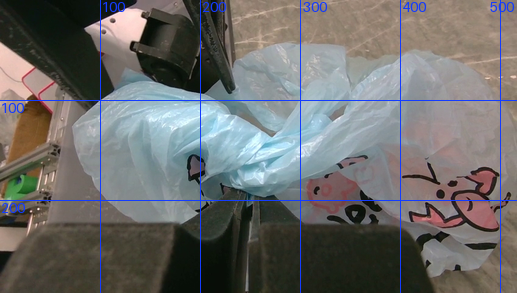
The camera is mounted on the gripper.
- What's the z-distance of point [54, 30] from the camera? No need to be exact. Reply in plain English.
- Point [54, 30] sits about 13 cm away.
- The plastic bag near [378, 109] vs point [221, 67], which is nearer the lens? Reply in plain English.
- The plastic bag near [378, 109], it seems.
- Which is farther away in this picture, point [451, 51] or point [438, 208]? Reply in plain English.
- Farther: point [451, 51]
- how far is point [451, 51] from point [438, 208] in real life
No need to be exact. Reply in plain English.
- About 25 cm apart.
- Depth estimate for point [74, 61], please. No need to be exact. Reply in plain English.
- 13 cm from the camera.
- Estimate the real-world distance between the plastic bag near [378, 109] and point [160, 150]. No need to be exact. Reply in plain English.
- Estimated: 9 cm.
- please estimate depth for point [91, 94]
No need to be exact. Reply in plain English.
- I'd estimate 13 cm.
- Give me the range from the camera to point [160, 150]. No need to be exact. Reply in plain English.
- Estimated at 12 cm.
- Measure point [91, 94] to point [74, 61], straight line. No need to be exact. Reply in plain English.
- I get 2 cm.
